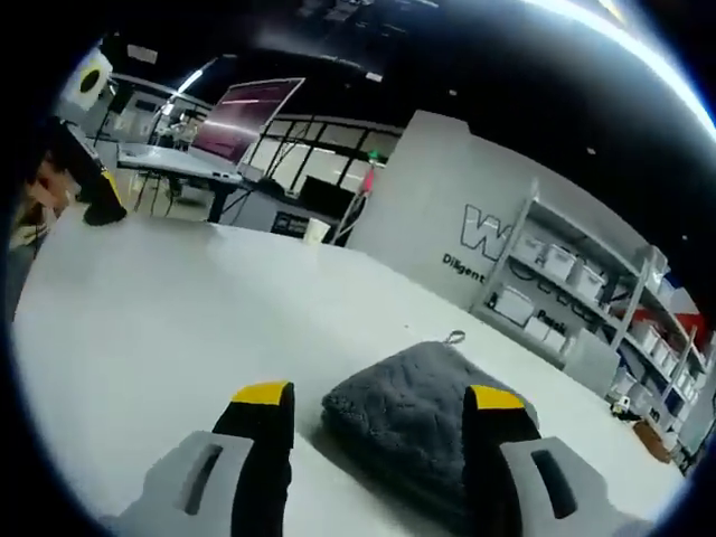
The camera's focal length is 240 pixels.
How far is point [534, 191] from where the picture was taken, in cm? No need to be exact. 163 centimeters
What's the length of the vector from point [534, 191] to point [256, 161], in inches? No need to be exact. 208 inches
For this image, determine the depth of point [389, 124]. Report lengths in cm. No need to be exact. 326 centimeters
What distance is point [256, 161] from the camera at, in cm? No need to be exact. 446 centimeters
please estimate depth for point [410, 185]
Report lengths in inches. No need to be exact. 106 inches
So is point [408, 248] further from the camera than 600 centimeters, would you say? no
